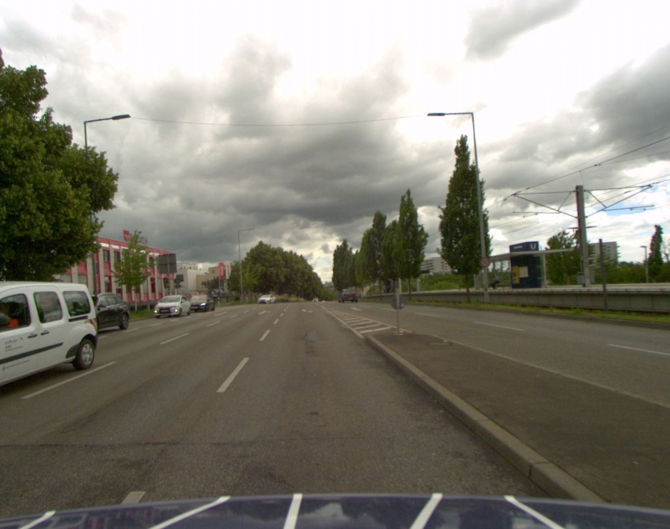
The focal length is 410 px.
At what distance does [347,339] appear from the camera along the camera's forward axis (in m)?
12.4

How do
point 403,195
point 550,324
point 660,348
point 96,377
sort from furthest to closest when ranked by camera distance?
point 403,195 > point 550,324 > point 660,348 > point 96,377

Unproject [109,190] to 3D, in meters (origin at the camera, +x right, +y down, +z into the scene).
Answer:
(-9.74, -3.16, 17.17)

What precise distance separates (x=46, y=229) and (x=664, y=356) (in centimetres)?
1784

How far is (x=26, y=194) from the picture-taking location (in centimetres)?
1338

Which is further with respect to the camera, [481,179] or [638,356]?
[481,179]

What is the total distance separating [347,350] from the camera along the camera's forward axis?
1052 centimetres

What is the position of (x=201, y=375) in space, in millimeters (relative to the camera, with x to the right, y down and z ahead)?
(-2636, 2172, 7772)

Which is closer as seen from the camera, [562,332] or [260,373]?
[260,373]

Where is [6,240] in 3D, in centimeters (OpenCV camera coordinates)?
(-1122, -83, 1316)

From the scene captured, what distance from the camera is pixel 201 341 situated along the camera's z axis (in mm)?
13053

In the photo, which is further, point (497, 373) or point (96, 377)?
point (96, 377)

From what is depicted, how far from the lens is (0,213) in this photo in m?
12.8

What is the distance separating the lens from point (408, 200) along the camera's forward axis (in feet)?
125

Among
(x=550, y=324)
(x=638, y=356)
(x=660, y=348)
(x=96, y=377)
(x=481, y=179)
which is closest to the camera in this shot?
(x=96, y=377)

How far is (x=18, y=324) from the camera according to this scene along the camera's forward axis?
23.5 feet

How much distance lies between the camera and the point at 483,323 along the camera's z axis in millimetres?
16273

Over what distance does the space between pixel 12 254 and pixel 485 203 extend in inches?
996

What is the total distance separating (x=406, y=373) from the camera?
23.1ft

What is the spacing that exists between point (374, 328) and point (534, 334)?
523 centimetres

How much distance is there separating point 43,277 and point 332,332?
13.5 metres

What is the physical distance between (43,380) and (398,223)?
126 feet

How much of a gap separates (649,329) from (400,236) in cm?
2612
